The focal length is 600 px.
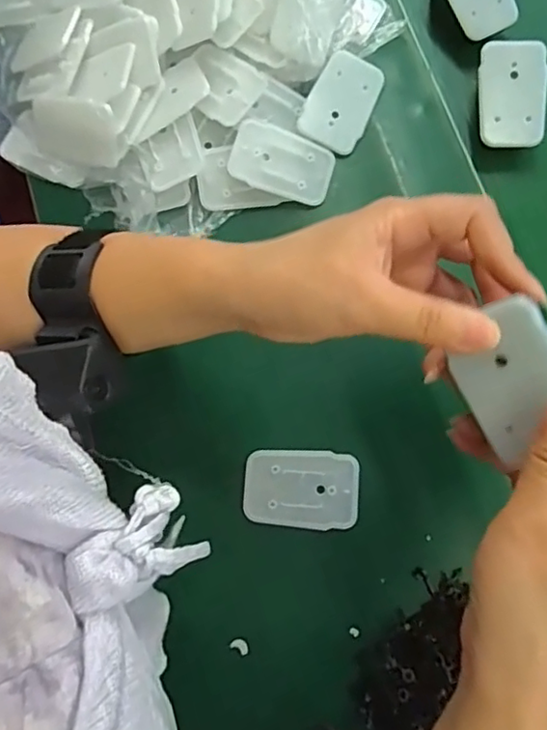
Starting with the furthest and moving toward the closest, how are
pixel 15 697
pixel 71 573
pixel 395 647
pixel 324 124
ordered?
1. pixel 324 124
2. pixel 395 647
3. pixel 71 573
4. pixel 15 697

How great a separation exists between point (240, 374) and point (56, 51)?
0.825ft

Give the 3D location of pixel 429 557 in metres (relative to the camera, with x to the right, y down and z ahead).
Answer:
(0.095, 0.113, 0.370)

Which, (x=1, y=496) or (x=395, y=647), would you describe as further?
(x=395, y=647)

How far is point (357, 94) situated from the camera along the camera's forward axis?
399 millimetres

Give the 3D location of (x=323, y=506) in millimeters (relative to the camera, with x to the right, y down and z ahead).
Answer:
(32, 85, 379)

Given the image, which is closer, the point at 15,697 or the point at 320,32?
the point at 15,697

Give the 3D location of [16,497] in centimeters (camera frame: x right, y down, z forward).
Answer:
(-9.1, 4.6, 22.6)

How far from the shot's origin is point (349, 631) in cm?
37.2

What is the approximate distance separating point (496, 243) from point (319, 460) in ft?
0.62

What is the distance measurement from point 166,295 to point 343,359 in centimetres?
13.7

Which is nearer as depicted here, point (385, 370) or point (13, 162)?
point (385, 370)

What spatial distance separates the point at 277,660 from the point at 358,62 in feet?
1.28

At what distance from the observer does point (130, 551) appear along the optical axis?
0.827 feet

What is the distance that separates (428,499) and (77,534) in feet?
0.70

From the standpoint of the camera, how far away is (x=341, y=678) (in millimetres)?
368

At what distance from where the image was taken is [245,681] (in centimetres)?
37.3

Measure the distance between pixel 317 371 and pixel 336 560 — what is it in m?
0.12

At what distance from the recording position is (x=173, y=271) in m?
0.28

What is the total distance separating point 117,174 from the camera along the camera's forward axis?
401 millimetres

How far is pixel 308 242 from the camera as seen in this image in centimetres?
24.8

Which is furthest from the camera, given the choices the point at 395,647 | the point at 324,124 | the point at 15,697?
the point at 324,124

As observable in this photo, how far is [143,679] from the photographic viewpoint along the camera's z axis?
25.8 cm
